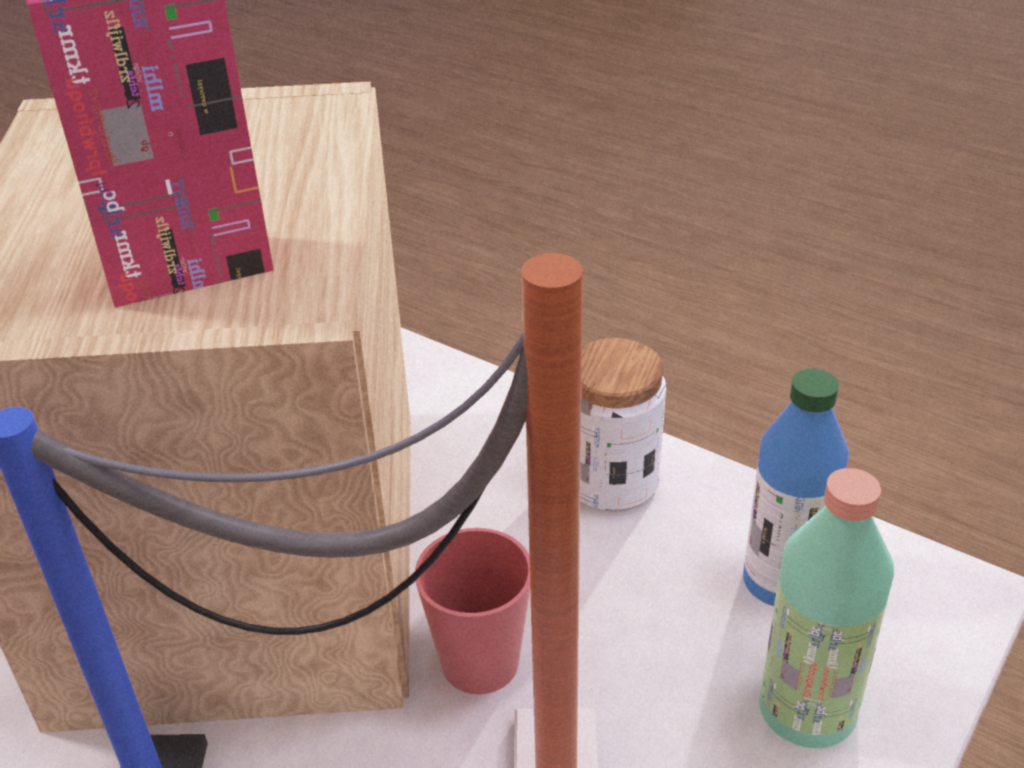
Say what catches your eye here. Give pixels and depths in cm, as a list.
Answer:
- cup (477, 587): 85.5 cm
- bottle (792, 476): 81.0 cm

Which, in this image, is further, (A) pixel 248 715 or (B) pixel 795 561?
(A) pixel 248 715

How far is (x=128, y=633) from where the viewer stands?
2.515 ft

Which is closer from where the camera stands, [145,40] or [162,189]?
[145,40]

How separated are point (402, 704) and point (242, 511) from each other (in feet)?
0.683

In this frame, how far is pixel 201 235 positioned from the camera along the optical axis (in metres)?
0.655

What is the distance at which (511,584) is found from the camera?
83.9cm

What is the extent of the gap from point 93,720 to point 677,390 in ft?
4.450

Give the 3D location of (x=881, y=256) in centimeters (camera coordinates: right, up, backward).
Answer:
(71.2, 24.6, -233.1)

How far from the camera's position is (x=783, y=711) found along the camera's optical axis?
790 millimetres

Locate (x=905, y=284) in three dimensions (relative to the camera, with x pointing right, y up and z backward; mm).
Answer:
(734, 186, -2256)

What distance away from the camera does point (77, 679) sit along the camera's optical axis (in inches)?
31.18

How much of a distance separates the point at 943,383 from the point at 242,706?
1.527 m

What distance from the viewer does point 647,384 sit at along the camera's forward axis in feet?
2.960

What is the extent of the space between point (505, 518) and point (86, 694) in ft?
1.111

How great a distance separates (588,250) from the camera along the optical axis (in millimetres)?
2377

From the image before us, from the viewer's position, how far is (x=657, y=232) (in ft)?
7.942

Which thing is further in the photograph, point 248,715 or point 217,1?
point 248,715
